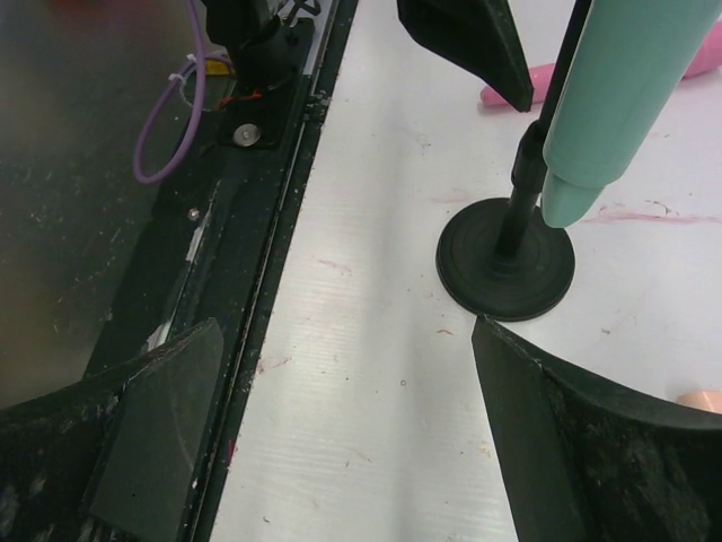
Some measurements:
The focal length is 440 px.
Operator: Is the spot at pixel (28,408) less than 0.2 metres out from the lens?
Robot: yes
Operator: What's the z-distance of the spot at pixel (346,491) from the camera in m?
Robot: 0.307 metres
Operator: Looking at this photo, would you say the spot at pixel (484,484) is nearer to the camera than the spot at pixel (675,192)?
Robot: yes
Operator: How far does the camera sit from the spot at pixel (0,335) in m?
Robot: 0.390 metres
